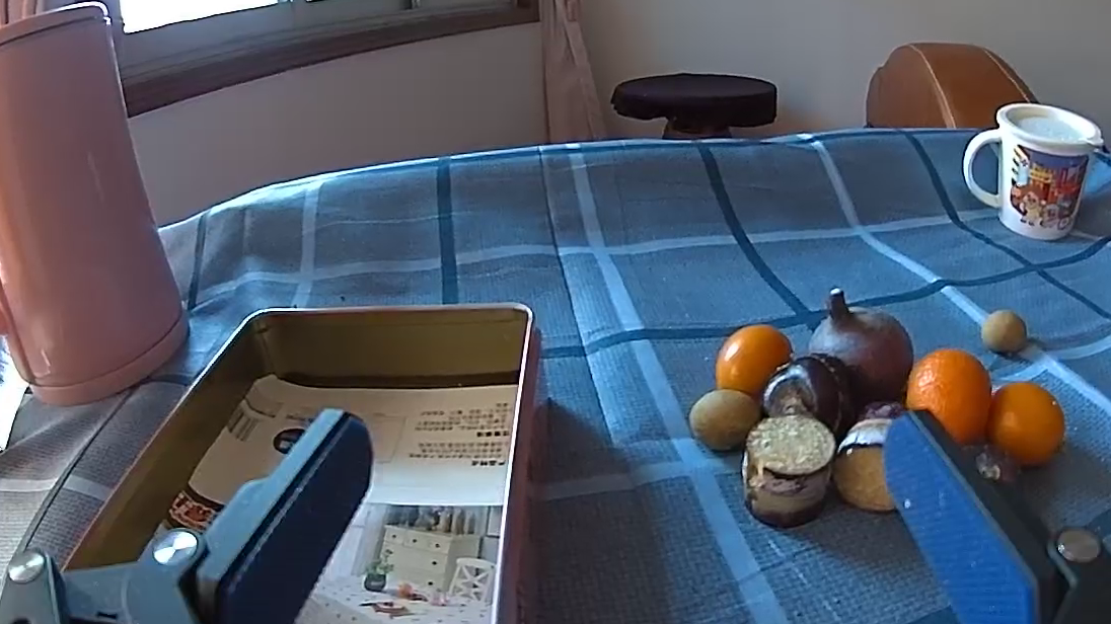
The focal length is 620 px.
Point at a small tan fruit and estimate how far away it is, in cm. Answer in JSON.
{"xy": [724, 414], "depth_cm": 24.6}
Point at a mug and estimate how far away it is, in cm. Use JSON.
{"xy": [1045, 145], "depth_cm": 40.7}
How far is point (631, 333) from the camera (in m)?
0.334
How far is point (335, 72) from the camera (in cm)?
137.7
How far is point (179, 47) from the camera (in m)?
0.965
